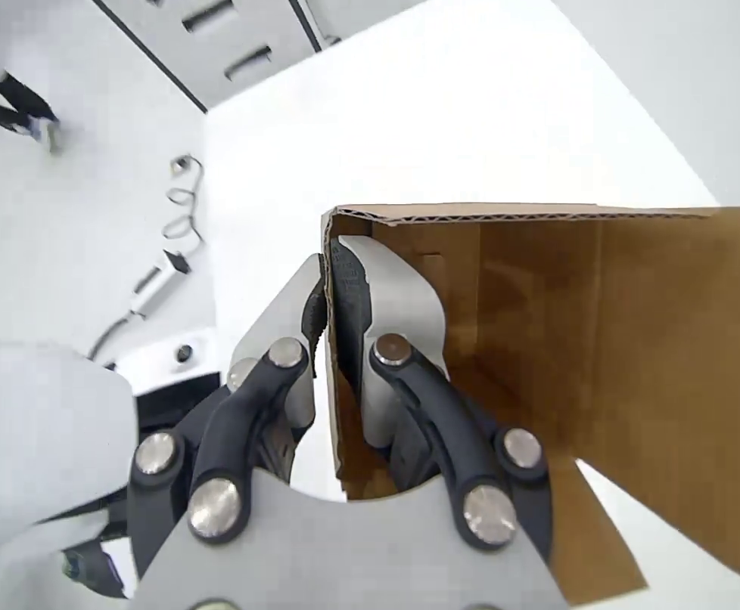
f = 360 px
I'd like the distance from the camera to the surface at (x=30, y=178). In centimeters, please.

About 187.8 cm.

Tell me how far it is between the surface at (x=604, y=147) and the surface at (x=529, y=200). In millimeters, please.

Somewhere around 107 mm.

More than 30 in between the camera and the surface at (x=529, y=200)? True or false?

False.

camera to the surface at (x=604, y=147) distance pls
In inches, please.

15.5 in or so.

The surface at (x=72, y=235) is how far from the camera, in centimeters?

It's about 161.8 cm away.

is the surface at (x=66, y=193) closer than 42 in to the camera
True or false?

False.

